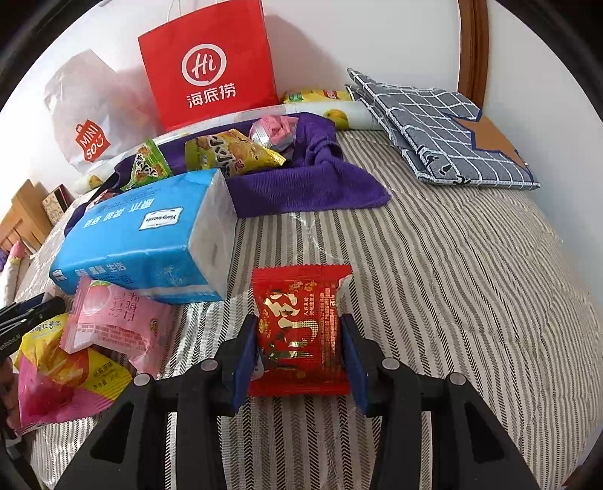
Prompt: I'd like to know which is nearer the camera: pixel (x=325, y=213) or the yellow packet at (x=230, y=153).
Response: yellow packet at (x=230, y=153)

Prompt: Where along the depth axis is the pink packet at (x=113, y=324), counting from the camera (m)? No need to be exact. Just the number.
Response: 0.10

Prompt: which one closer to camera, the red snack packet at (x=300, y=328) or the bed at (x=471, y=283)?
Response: red snack packet

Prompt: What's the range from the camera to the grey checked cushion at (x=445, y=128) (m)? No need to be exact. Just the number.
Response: 0.26

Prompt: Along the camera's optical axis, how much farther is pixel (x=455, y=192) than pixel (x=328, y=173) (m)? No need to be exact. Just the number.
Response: 0.03

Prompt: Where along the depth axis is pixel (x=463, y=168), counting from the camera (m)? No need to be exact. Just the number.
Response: 0.19

